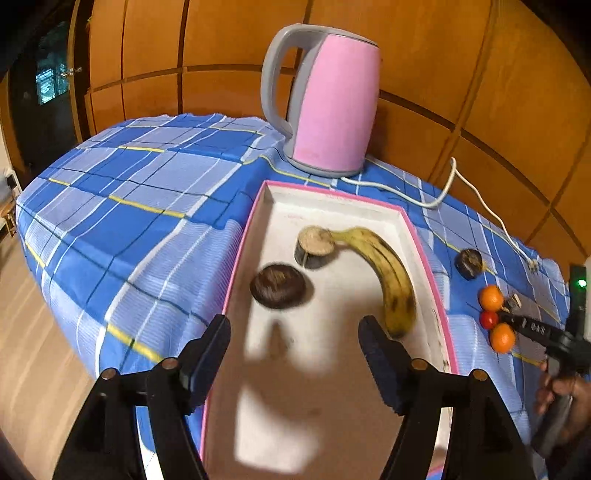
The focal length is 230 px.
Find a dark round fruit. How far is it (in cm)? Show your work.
Position in the image: (278, 286)
Endpoints: (265, 307), (295, 267)
Size in the image = sqrt((295 - 265)**2 + (307 - 267)**2) = 50 px
Physical size ~ 4.0 cm
Depth = focal length * physical size / size in the image = 230 * 4.0 / 50 = 18.4 cm
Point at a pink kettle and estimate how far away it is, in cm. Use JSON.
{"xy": [329, 103], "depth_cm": 25.9}
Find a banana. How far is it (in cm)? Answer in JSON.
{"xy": [387, 273], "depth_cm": 19.9}
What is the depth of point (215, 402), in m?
0.116
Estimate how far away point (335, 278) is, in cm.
21.4
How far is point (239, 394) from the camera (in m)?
0.134
